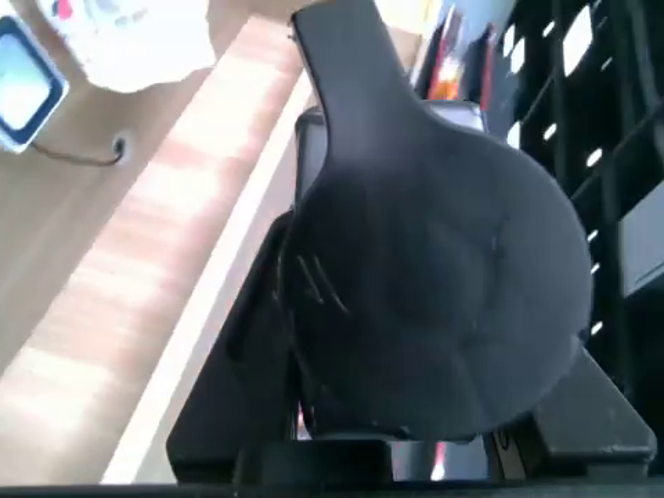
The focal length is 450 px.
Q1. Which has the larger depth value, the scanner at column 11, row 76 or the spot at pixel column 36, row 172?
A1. spot at pixel column 36, row 172

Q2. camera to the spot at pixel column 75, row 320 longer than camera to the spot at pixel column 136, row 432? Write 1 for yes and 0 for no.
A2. 1

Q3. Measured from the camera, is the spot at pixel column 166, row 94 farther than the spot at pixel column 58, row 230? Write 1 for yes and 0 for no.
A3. 1

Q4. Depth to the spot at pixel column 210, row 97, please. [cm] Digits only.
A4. 91.3

